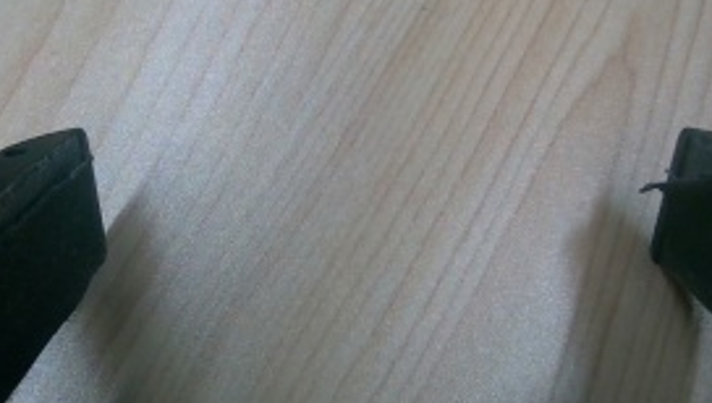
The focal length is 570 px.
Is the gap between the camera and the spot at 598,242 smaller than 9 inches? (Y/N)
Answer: Y
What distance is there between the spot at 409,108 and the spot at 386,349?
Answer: In the real scene, the spot at 409,108 and the spot at 386,349 are separated by 1.7 inches, point to point.
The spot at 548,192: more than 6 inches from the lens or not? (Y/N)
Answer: N
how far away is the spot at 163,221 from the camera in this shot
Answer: Seen from the camera, the spot at 163,221 lies at a depth of 3.9 inches.
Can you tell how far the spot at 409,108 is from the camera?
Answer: The spot at 409,108 lies at roughly 4.2 inches from the camera.
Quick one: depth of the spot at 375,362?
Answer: The spot at 375,362 appears at a camera distance of 3.7 inches.
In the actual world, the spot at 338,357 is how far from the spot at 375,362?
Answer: Straight-line distance, the spot at 338,357 to the spot at 375,362: 0.2 inches.
